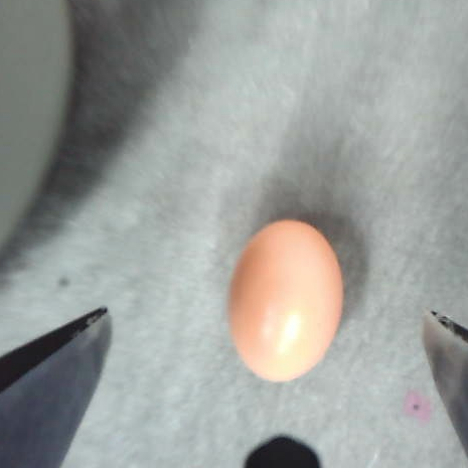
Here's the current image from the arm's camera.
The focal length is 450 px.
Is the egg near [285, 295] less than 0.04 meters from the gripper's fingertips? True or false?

True.

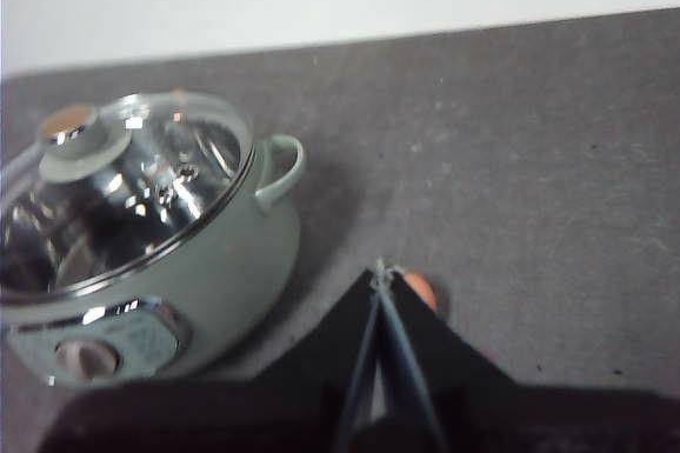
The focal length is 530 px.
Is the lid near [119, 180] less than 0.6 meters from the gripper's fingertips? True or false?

True.

